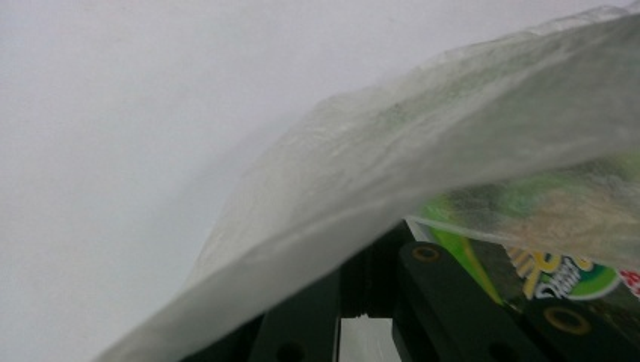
From the viewpoint of this photo, the spot at (73, 97) is 0.166m away.
The z-distance from the camera to the spot at (332, 56) is 0.180m.
The depth of the spot at (159, 168) is 0.157m.
Measured from the camera, the spot at (40, 156) sits behind the spot at (447, 199) by 0.023m.
The photo places the spot at (112, 279) at a depth of 0.141m.
The spot at (264, 42) sits 0.181m from the camera.
